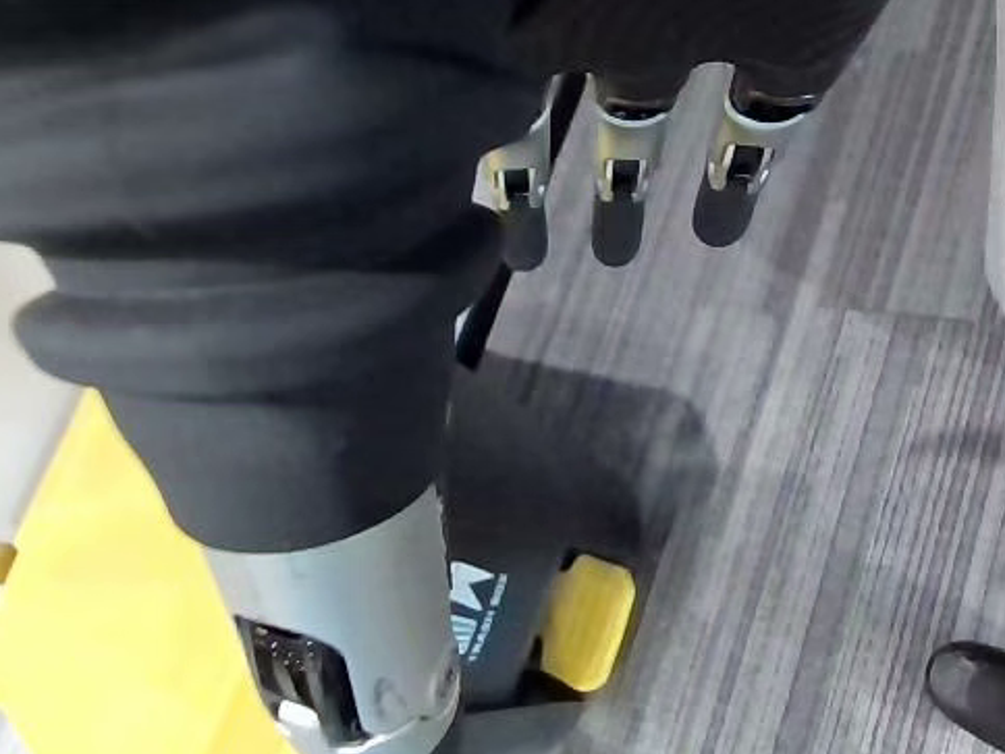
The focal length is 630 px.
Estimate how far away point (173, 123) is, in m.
0.042
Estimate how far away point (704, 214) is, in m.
0.163
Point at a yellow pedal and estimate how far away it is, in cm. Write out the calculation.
Pixel: (592, 597)
Endpoints: (565, 684), (605, 564)
Size in pixels = sqrt((605 - 565)^2 + (684 - 564)^2) = 126 px
Real size: about 12.1 cm
Depth = focal length * real size / size in pixels = 630 * 12.1 / 126 = 60.5 cm
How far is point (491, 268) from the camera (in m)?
0.062
